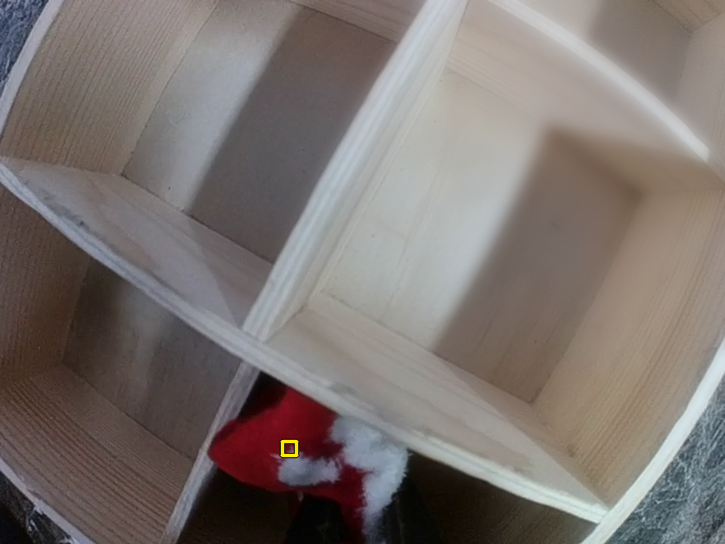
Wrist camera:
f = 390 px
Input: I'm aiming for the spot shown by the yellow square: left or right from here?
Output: Left
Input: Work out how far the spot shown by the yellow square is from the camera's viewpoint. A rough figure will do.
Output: 6 cm
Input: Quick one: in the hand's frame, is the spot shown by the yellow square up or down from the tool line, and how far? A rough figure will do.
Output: 3 cm up
